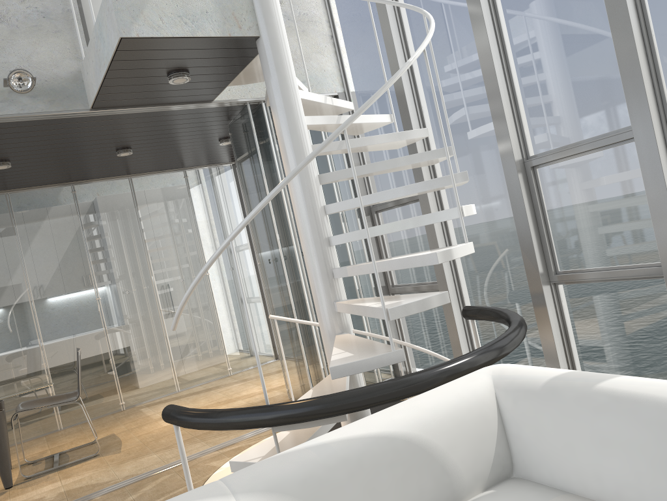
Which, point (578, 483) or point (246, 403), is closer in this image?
point (578, 483)

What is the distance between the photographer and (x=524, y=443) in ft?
6.86

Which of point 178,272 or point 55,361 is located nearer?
point 55,361

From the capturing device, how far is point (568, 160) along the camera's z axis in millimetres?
3544

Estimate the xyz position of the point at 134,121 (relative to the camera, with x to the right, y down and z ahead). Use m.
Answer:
(-1.64, -1.06, 4.76)

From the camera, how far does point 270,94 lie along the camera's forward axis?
11.8ft

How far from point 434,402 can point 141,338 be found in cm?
547

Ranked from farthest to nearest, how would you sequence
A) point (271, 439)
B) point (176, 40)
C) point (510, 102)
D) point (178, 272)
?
point (178, 272) → point (510, 102) → point (176, 40) → point (271, 439)

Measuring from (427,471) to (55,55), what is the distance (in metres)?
3.83

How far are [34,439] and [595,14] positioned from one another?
6479mm

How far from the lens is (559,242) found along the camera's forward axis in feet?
12.2

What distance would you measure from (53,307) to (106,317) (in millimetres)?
566

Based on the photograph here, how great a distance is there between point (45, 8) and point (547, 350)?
423 centimetres

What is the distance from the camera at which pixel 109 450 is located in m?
5.12

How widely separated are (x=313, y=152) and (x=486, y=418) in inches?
53.6

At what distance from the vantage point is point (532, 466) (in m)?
2.06

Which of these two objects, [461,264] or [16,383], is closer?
[461,264]

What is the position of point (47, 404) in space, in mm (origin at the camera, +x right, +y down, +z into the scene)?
(-2575, 1380, 5196)

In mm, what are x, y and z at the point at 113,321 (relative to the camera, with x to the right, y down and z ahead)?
(-2560, 831, 6727)

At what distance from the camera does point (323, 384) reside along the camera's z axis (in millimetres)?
3219

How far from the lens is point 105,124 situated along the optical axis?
4664 millimetres

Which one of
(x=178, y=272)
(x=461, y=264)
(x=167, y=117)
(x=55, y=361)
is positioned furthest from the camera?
(x=178, y=272)

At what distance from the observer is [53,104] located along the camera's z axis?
4.10 meters
